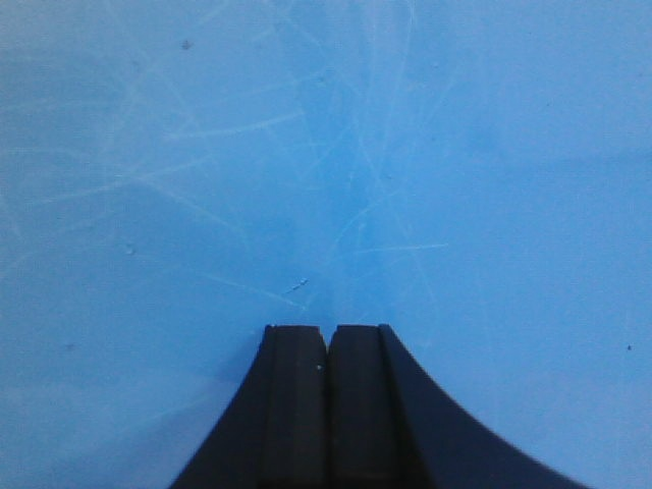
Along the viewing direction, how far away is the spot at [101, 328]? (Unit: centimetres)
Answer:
12 centimetres
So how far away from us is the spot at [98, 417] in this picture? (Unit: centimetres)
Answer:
12 centimetres
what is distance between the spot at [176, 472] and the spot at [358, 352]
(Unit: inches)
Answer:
2 inches
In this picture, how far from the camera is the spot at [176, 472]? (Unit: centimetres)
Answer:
12 centimetres
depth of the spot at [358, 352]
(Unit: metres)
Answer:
0.10 metres
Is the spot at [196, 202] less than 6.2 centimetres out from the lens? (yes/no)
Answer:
No
